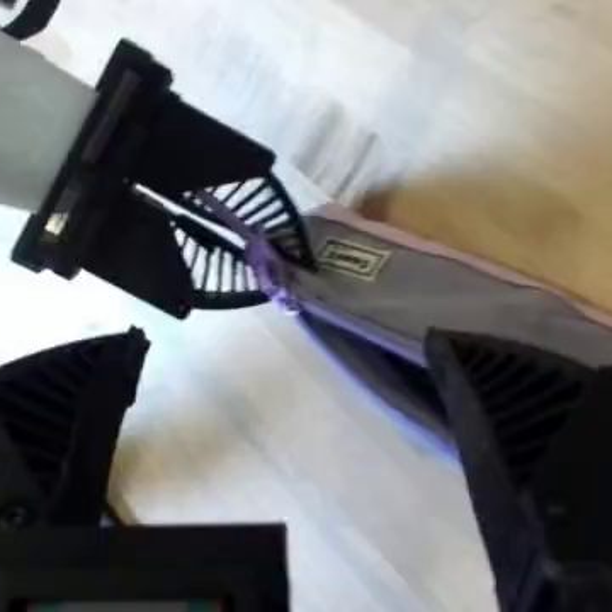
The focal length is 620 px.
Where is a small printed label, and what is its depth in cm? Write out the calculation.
Location: (349, 257)
Endpoints: (319, 251), (380, 266)
Size in the image = √((380 − 319)² + (266 − 251)²) = 63 px
Real size ≈ 3.2 cm
Distance from the camera = focal length × real size ÷ size in the image = 620 × 3.2 ÷ 63 = 31.5 cm
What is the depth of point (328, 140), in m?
0.390
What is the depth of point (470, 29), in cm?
34.3
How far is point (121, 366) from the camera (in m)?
0.168
